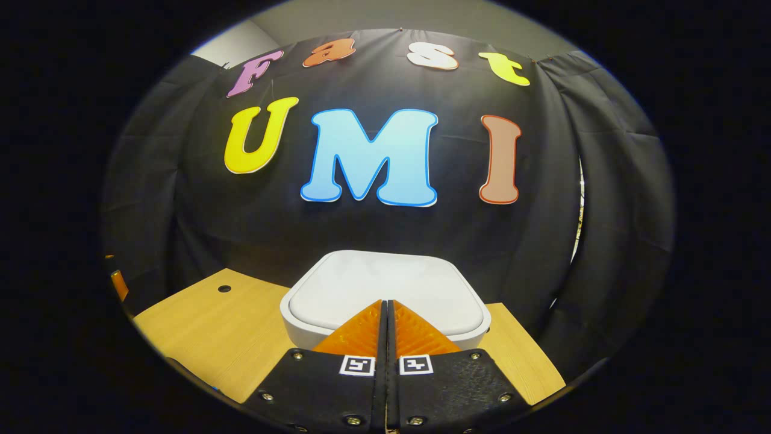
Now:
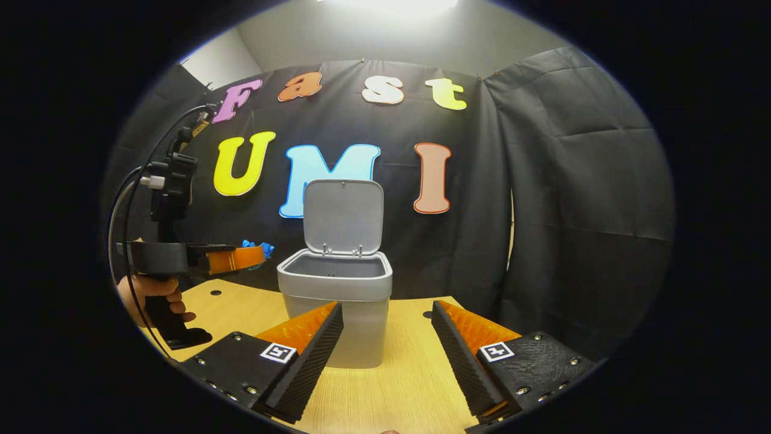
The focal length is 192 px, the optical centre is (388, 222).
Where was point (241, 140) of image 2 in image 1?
[257, 109]
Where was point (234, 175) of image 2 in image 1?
[247, 149]
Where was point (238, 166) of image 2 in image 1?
[252, 138]
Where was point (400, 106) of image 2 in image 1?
[456, 73]
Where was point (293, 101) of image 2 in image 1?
[320, 66]
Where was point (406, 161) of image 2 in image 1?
[470, 135]
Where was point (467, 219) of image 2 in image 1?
[534, 215]
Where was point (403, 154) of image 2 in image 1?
[467, 125]
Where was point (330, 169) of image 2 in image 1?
[370, 138]
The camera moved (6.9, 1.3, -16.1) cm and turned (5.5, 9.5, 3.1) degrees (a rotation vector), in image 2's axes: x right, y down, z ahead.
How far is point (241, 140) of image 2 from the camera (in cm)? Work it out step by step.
Same point in image 1: (257, 109)
Lens distortion: too large to triangulate
Depth by eye ≈ 56.1 cm
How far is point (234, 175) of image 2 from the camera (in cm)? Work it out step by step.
Same point in image 1: (247, 149)
Lens distortion: too large to triangulate
Depth by eye ≈ 56.6 cm
